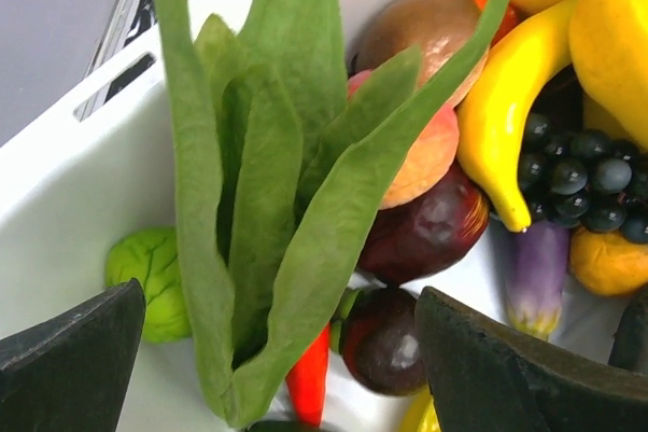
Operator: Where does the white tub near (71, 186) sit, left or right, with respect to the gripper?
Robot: Should be left.
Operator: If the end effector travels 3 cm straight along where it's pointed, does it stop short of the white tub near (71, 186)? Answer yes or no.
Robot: yes
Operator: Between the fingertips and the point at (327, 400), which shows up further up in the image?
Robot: The fingertips are further up in the image.
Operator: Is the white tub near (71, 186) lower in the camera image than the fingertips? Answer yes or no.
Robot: No.
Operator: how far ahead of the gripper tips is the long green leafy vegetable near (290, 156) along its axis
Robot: About 30 mm along the axis.
